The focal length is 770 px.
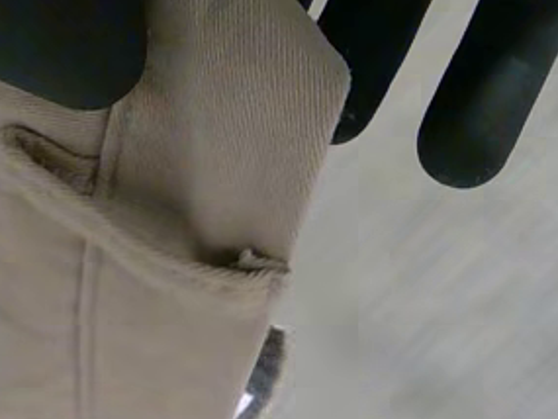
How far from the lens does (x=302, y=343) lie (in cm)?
57.1

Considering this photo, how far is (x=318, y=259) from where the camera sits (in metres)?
0.566

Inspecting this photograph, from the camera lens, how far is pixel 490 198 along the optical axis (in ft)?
1.791

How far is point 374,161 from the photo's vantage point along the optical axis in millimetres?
557

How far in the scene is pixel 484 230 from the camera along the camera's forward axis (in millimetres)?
548

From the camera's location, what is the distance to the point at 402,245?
0.557 meters

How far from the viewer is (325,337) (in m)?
0.568

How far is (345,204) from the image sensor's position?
0.561 m
